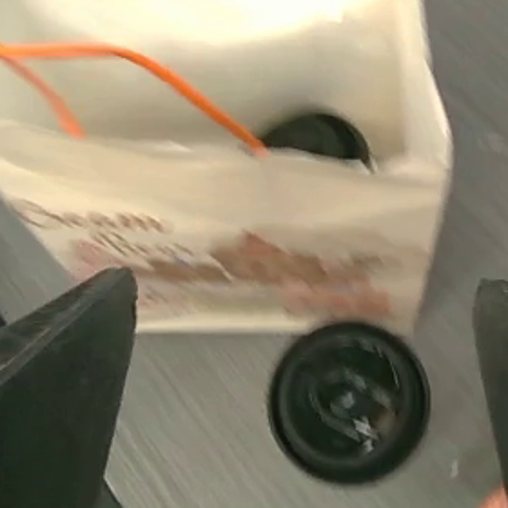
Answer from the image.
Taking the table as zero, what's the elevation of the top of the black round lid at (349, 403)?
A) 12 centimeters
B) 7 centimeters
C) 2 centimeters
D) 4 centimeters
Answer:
A
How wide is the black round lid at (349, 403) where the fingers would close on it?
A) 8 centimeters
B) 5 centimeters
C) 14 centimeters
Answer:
A
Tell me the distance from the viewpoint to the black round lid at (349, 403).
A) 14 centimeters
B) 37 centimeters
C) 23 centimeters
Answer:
B
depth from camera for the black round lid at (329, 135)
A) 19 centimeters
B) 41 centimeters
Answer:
B
